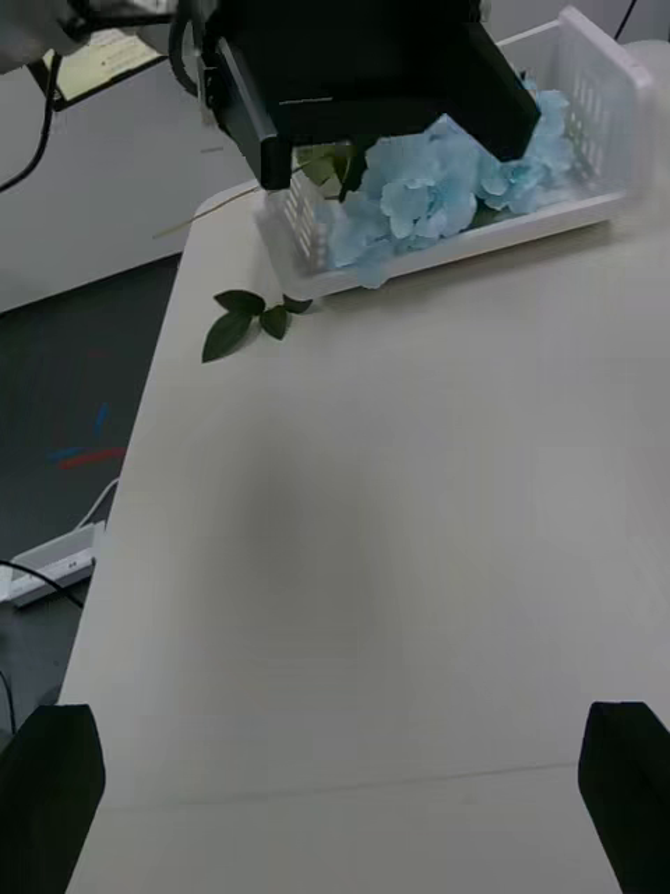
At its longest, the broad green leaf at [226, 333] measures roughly 72 mm.
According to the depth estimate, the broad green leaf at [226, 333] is 619 mm from the camera.
